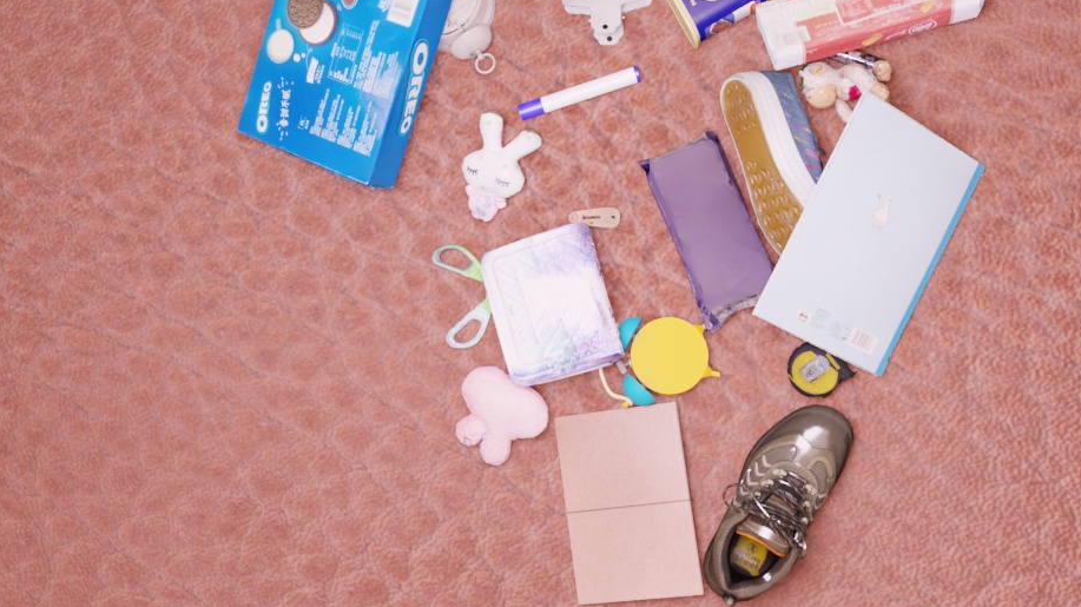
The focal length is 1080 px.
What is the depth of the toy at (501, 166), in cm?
123.5
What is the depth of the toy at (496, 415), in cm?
122.0
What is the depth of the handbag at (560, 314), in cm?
118.7
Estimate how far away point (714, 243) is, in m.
1.15
